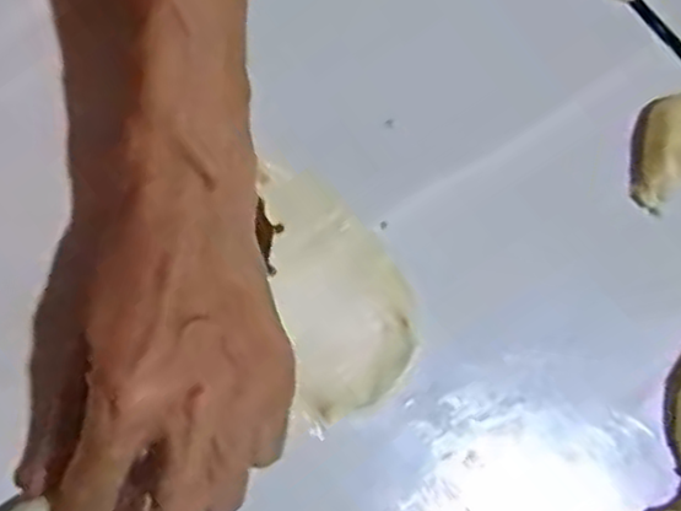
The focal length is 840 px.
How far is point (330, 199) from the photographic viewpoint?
37.1 cm

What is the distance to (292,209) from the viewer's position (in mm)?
367

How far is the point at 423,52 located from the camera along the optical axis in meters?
0.482

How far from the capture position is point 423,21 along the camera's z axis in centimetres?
47.8

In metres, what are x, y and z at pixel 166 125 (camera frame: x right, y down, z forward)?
(-0.065, -0.047, 0.299)

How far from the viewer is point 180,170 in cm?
29.8

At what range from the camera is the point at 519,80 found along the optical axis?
455 mm

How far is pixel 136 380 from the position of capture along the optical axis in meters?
0.275

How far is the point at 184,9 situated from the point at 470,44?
215mm

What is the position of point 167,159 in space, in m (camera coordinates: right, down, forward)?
(-0.064, -0.035, 0.298)

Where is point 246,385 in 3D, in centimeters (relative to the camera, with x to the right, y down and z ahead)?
(-3.5, 4.5, 29.2)

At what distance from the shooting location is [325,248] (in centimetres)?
36.6

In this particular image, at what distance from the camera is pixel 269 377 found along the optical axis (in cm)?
30.2

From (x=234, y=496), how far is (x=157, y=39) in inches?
6.61

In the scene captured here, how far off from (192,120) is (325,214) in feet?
0.290
